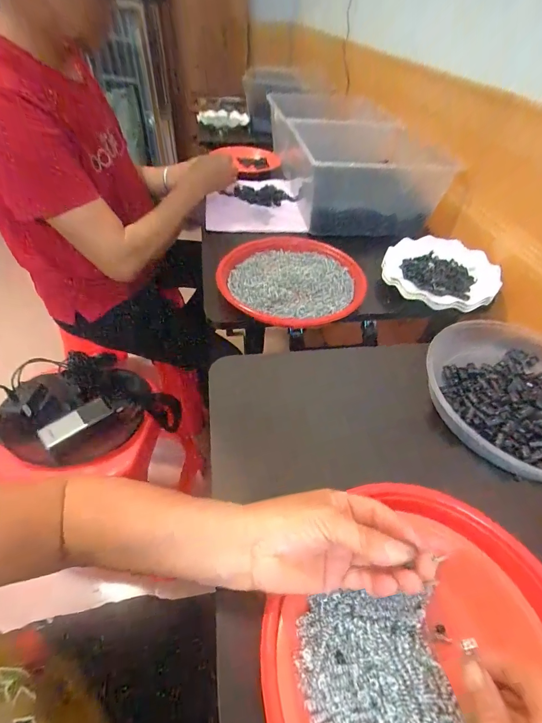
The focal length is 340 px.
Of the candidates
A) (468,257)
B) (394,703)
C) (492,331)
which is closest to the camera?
(394,703)

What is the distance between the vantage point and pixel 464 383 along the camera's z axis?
0.44 meters

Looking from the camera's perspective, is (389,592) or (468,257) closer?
(389,592)

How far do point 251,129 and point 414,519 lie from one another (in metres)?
1.38

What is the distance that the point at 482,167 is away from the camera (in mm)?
635

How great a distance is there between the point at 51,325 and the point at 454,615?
776 millimetres

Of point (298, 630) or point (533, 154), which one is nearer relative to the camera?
point (298, 630)

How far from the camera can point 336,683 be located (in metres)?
0.23

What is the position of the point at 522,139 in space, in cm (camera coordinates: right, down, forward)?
(44.2, -39.0, 60.4)

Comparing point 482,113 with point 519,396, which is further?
point 482,113

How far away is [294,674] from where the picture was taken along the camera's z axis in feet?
0.77

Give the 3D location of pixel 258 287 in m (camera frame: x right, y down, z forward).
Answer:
(-0.021, -0.122, 0.565)

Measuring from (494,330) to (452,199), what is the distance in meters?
0.33

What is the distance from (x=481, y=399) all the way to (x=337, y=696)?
1.072ft

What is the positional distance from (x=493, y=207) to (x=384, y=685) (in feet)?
2.55

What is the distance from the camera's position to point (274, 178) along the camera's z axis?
91.6 cm

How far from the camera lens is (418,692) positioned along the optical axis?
0.23m

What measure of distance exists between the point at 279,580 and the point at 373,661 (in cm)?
9.1

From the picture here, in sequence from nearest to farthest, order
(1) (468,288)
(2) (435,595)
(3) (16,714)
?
(3) (16,714) < (2) (435,595) < (1) (468,288)

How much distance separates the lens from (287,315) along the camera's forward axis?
0.52m

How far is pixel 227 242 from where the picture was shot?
65.7 centimetres

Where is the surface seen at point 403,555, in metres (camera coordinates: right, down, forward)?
(0.084, 0.123, 0.218)

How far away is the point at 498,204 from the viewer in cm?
67.3
